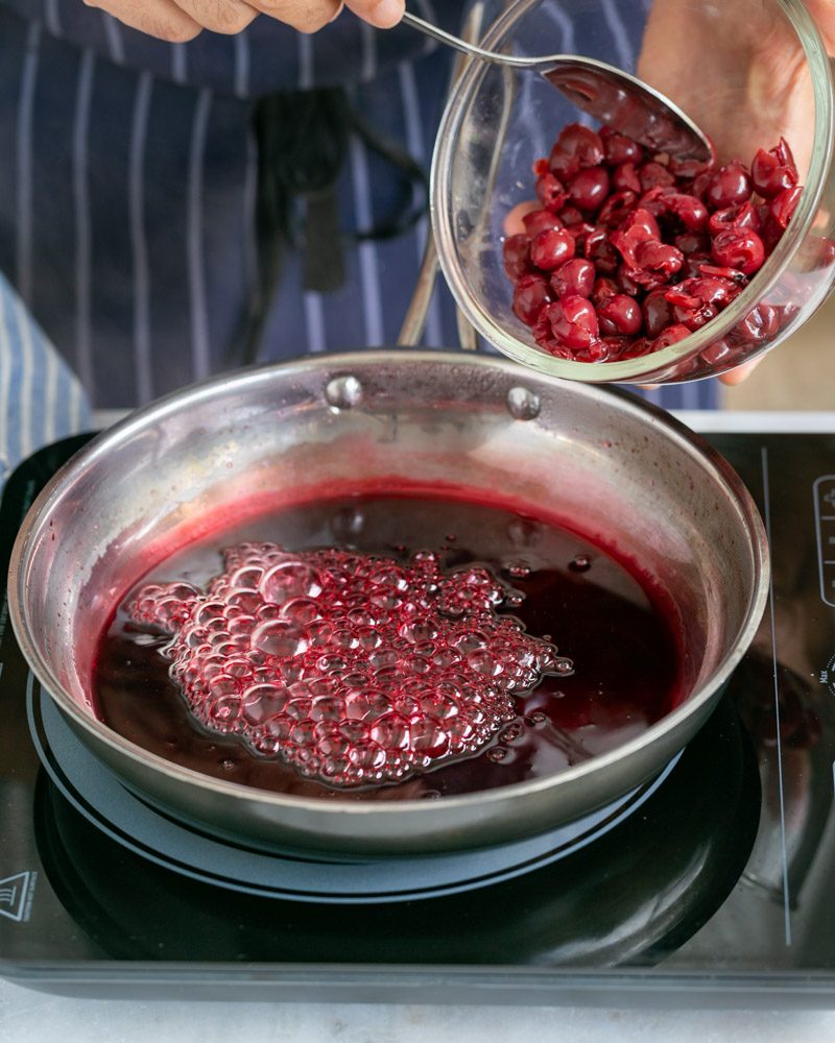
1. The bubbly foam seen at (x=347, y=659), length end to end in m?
Judging from the image, the bubbly foam seen at (x=347, y=659) is about 0.149m long.
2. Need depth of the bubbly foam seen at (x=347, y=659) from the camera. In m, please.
From the lens, the bubbly foam seen at (x=347, y=659) is about 0.637m away.
